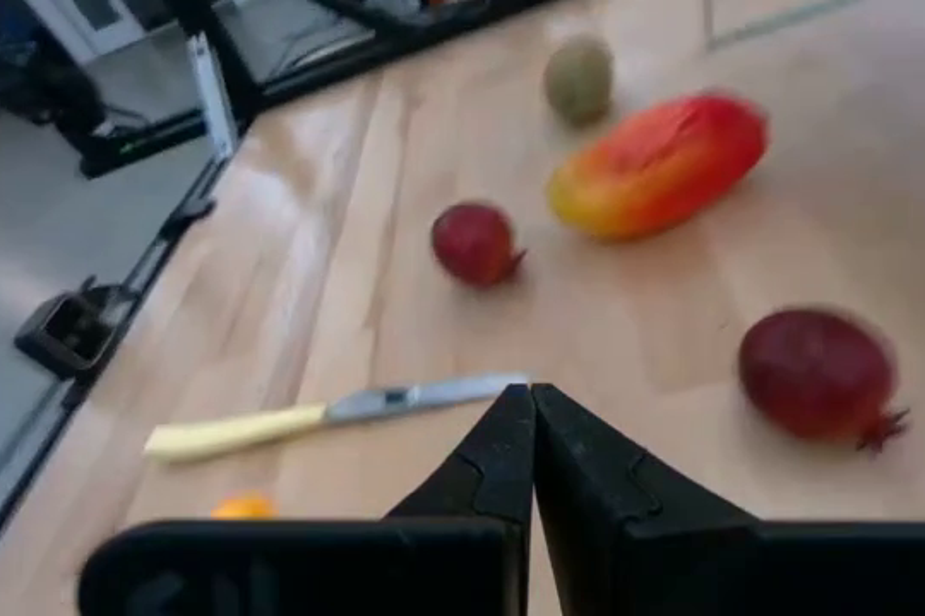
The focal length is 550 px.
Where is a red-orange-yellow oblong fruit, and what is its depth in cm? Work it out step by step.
Location: (660, 163)
Opposite edges: (569, 223), (755, 107)
Apparent span = sqrt((755 - 569)^2 + (223 - 107)^2) = 219 px
Physical span ≈ 11.3 cm
Distance = focal length * physical span / apparent span = 550 * 11.3 / 219 = 28.4 cm
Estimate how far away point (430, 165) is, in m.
0.465
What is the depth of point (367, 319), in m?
0.348
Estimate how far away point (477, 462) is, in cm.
7.1
